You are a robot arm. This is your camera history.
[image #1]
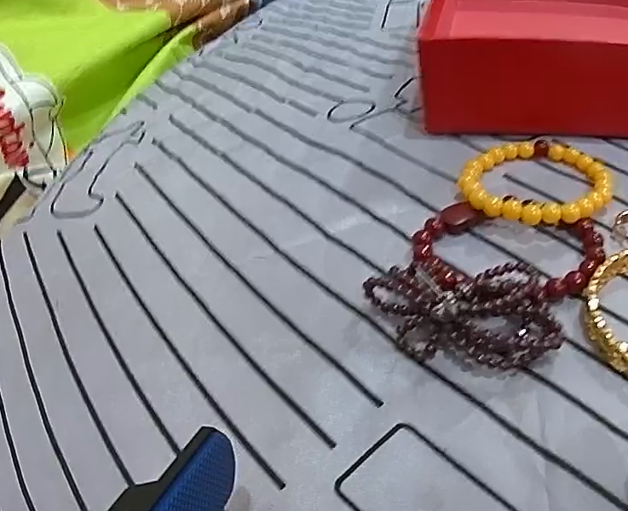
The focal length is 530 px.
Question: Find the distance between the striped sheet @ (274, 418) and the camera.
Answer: 151 mm

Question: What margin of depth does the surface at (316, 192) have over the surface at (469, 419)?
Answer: 93 mm

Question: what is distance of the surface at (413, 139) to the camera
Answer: 244 mm

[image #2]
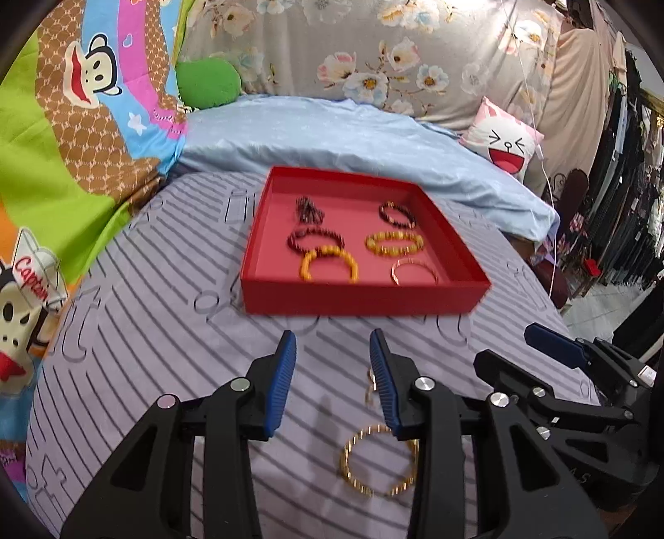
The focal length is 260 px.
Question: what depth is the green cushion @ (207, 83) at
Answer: 747 mm

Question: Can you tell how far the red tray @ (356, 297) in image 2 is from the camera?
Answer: 213 mm

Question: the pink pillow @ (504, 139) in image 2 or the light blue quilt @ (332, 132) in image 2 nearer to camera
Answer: the light blue quilt

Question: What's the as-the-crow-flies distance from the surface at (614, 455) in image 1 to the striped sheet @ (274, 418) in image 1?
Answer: 97 mm

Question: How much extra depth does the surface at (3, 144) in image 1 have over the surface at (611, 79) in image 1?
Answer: 143 mm

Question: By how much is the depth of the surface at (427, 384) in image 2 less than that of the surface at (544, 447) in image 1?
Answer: 49 mm

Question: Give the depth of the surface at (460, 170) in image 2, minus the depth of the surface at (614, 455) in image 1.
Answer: 514 mm

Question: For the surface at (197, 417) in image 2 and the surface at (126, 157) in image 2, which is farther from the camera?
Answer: the surface at (126, 157) in image 2

